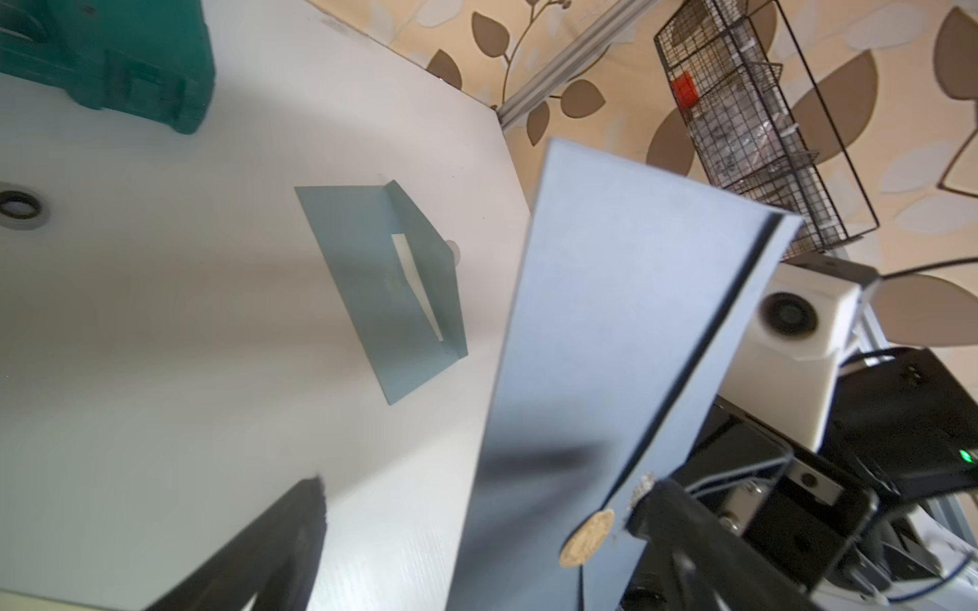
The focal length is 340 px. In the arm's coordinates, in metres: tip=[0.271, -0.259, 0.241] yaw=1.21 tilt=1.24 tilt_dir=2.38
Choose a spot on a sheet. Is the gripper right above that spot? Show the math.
Sheet: pixel (357, 275)
Where the gripper would land: (488, 497)
Offset right in the picture ≈ 0.039 m, ignoring height (the point only appears left of the landing spot because of the viewpoint)
Offset up in the picture ≈ 0.207 m
Picture right, in the arm's axes = (cos(yaw), sin(yaw)) = (cos(1.21), sin(1.21)) = (0.353, 0.936)
Picture up, in the arm's axes = (-sin(yaw), cos(yaw)) = (-0.936, 0.353)
Move = offset right × picture right + offset up × picture up = 0.039 × (0.353, 0.936) + 0.207 × (-0.936, 0.353) = (-0.180, 0.110) m
New position = tip + move = (0.271, -0.259) + (-0.180, 0.110) = (0.091, -0.149) m
Length of the move = √((-0.180)² + 0.110²) = 0.211 m
Lined up (within 0.02 m)? 0.211 ≥ 0.02, so no
